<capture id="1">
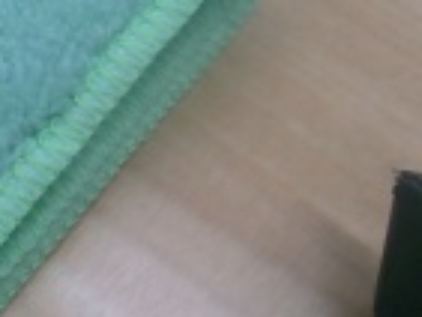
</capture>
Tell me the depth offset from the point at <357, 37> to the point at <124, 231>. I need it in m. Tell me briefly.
-0.029 metres.
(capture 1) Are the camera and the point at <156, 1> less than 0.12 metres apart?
Yes
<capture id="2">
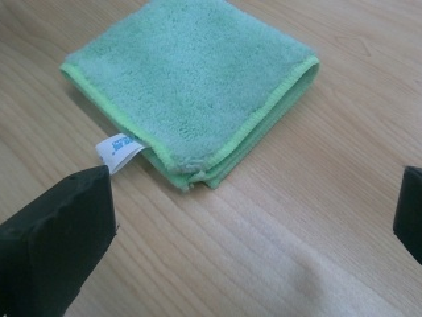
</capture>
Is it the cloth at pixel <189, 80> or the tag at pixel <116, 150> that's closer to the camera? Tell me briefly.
I'd say the tag.
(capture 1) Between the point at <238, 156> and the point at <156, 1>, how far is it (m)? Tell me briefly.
Roughly 0.038 metres.
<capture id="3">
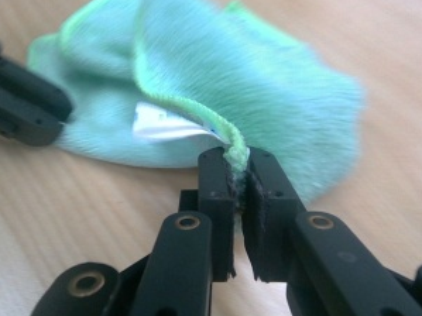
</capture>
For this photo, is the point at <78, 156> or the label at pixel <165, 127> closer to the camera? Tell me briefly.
Should be the label at pixel <165, 127>.
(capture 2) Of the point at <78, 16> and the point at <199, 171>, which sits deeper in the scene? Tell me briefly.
The point at <78, 16> is farther.
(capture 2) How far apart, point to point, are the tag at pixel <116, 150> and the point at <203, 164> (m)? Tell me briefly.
The distance is about 0.048 metres.
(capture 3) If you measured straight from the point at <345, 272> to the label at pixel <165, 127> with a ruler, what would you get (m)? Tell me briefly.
Best guess: 0.098 metres.
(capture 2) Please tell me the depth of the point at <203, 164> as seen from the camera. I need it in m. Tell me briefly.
Roughly 0.156 metres.
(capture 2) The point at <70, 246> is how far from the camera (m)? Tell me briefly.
Close to 0.068 metres.
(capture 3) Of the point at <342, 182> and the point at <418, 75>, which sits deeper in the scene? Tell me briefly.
The more distant is the point at <418, 75>.
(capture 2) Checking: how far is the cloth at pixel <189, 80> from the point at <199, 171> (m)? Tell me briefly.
About 0.064 metres, straight-line.
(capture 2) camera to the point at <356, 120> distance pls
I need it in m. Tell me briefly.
That's 0.184 metres.
